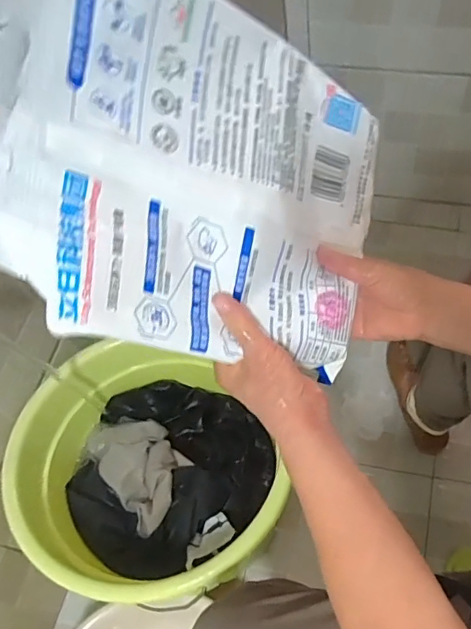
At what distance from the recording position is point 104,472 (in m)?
0.712

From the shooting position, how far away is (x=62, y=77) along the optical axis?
14.97 inches

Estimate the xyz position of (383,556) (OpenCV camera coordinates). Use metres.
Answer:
(0.101, 0.165, 0.303)

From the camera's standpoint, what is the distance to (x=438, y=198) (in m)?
1.228

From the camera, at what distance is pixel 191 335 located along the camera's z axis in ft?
1.295

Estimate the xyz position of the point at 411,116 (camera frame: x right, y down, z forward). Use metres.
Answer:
(0.371, -0.380, 1.088)

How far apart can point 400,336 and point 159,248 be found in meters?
0.231

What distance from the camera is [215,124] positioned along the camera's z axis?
0.428 metres

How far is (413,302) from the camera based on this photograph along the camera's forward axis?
0.447 metres

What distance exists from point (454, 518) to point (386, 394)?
0.933 feet

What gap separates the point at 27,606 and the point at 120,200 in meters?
0.653

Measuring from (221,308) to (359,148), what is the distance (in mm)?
203

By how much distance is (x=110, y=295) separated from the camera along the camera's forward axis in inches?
14.63

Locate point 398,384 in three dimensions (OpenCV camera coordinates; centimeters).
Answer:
(32.0, 14.4, 92.7)

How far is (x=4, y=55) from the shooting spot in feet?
1.178

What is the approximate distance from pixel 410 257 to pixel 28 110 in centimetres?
96.9

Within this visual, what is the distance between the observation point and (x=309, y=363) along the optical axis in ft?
1.459
